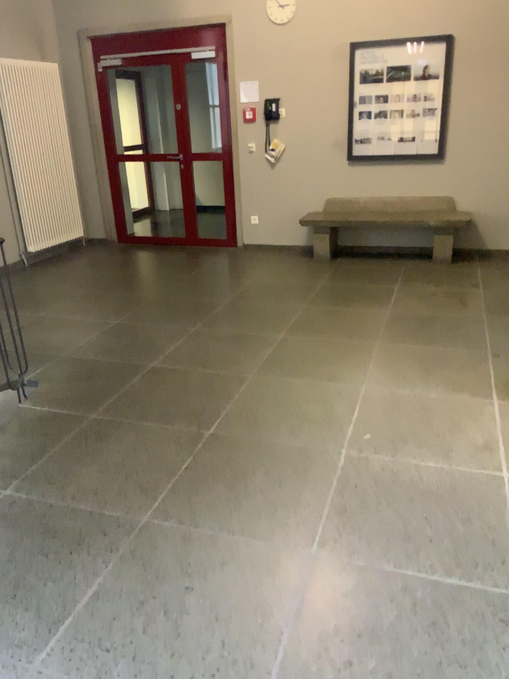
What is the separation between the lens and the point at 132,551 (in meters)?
2.09

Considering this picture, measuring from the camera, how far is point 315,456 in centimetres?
261

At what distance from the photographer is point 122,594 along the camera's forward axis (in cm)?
190

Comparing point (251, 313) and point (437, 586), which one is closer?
point (437, 586)

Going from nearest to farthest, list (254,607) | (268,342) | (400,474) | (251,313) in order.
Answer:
(254,607) → (400,474) → (268,342) → (251,313)

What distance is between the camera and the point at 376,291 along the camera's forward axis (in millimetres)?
4852

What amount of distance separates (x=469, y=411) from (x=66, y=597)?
6.89ft

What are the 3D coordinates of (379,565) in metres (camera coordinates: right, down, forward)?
(0.44, 0.82, 1.96)

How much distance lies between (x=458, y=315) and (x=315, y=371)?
1464 millimetres

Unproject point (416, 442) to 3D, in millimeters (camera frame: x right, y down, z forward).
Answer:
(778, 529, 2670)

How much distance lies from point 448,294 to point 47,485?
354 cm

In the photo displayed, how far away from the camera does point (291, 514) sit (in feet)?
7.32

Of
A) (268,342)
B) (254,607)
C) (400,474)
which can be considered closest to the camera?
(254,607)

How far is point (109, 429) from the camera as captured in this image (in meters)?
2.92

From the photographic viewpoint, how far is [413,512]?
2219mm

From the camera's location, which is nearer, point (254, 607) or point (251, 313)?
point (254, 607)

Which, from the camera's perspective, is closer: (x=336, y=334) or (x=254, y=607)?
(x=254, y=607)

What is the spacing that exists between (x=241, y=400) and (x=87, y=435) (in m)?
0.84

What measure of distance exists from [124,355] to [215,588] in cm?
215

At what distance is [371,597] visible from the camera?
1.83m

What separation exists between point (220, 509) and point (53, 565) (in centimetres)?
66

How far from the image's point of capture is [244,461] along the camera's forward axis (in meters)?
2.60

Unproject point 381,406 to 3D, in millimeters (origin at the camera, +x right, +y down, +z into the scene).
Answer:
(694, 398, 3023)
